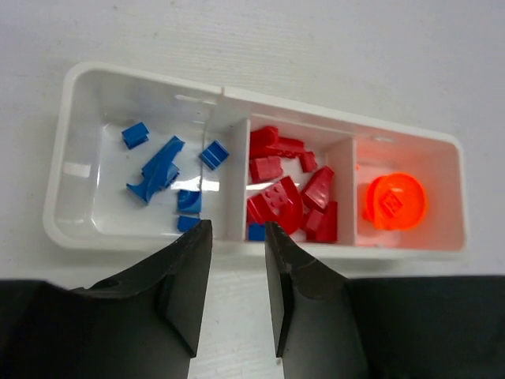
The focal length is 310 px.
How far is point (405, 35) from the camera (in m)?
0.336
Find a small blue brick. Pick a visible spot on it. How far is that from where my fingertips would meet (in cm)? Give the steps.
Where the fingertips would meet: at (242, 227), depth ≈ 14.9 cm
Small blue brick: at (215, 154), depth ≈ 23.2 cm
Forward = object depth - fingertip depth = 23.2 - 14.9 = 8.3 cm
Right of the fingertips ≈ -2.4 cm
Down from the fingertips ≈ -4.6 cm
Total distance = √(forward² + right² + down²) = √(8.3² + (-2.4)² + (-4.6)²) = 9.8 cm
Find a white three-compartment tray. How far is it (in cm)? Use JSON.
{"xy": [91, 213], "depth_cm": 20.4}
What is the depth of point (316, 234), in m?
0.239
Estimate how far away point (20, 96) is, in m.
0.203
